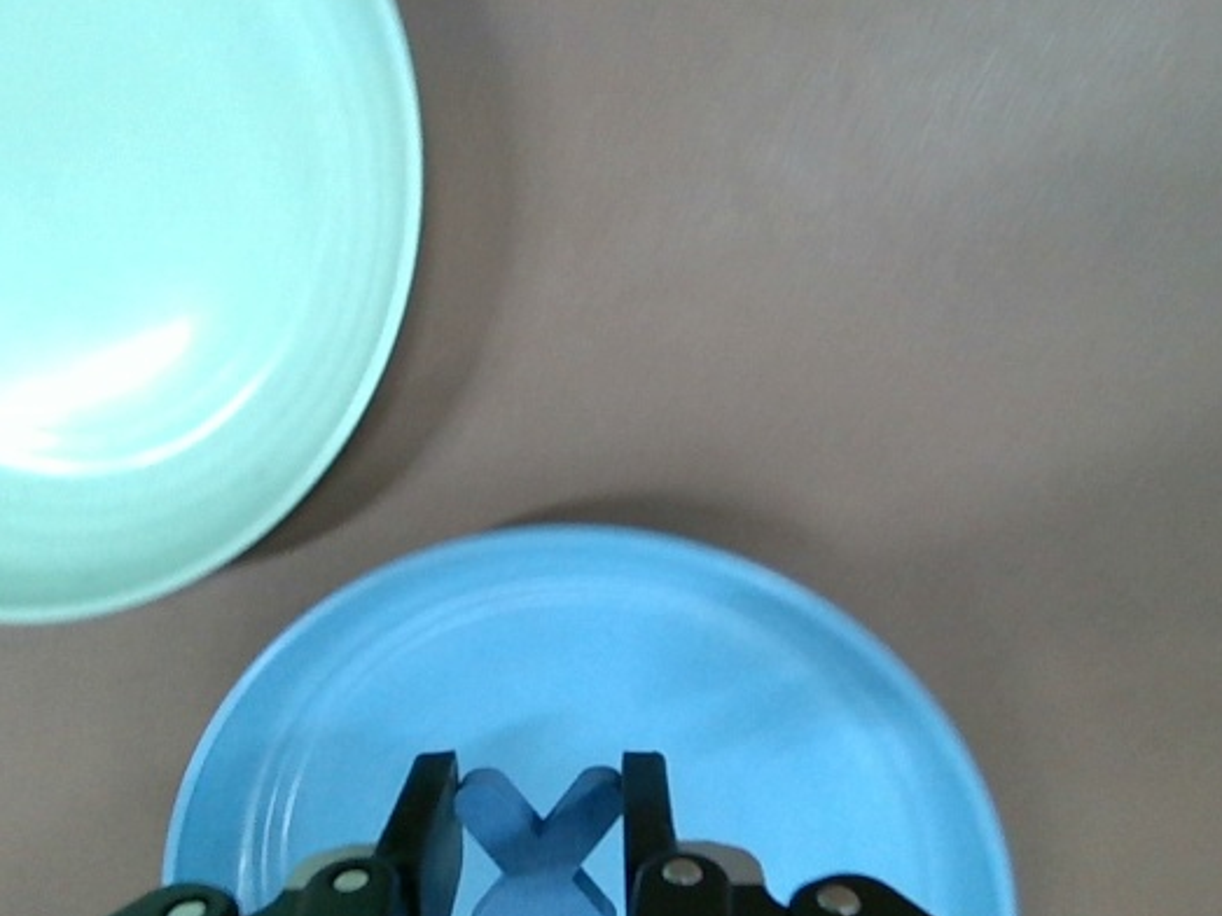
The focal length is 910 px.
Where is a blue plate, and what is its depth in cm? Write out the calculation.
Location: (529, 650)
Edges: (222, 704), (968, 757)
Size in the image = √((968 − 222)² + (757 − 704)²) = 748 px
Actual size ≈ 17.1 cm
Distance = focal length × actual size / size in the image = 910 × 17.1 / 748 = 20.8 cm
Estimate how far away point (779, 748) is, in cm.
21.9
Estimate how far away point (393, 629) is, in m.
0.216
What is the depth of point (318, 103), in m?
0.204
